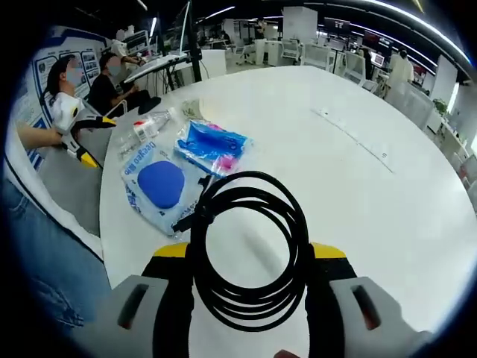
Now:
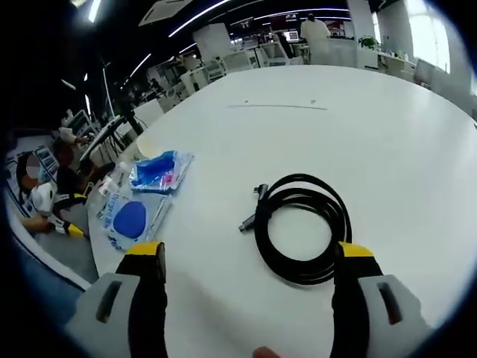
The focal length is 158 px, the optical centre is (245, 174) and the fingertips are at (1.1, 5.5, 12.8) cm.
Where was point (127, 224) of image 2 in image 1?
[155, 186]
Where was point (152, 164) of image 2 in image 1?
[212, 136]
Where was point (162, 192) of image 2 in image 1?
[213, 174]
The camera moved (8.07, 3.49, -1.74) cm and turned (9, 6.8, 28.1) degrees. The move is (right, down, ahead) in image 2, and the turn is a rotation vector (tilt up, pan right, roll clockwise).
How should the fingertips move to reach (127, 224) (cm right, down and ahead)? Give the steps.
Match in image 1: (155, 186)
Lens distortion: too large to triangulate
Depth by eye ≈ 21.8 cm
Right of the camera ≈ -21.8 cm
Down from the camera ≈ 9.1 cm
From the fingertips = (right, down, depth) - fingertips = (-21.8, 9.1, 21.8) - (1.1, 5.5, 12.8) = (-22.9, 3.6, 9.0) cm
Between the fingers? no
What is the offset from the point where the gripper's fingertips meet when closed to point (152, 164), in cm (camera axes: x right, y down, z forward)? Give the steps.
Match in image 1: (212, 136)
Lens distortion: too large to triangulate
Depth by eye ≈ 26.8 cm
Right of the camera ≈ -18.2 cm
Down from the camera ≈ -2.0 cm
From the fingertips = (right, down, depth) - fingertips = (-18.2, -2.0, 26.8) - (1.1, 5.5, 12.8) = (-19.3, -7.5, 14.0) cm
Between the fingers? no
